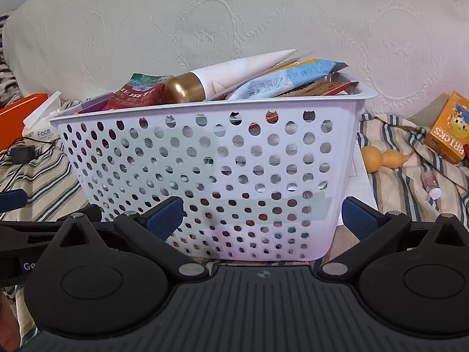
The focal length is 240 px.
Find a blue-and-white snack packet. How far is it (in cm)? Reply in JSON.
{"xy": [290, 81], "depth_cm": 22.2}
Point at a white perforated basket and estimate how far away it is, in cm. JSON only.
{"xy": [208, 176], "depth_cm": 17.3}
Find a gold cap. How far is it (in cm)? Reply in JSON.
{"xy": [185, 88], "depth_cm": 20.5}
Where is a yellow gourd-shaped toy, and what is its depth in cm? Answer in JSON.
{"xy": [383, 158], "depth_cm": 35.1}
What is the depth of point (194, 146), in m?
0.162
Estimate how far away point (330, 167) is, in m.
0.164
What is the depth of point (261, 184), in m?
0.175
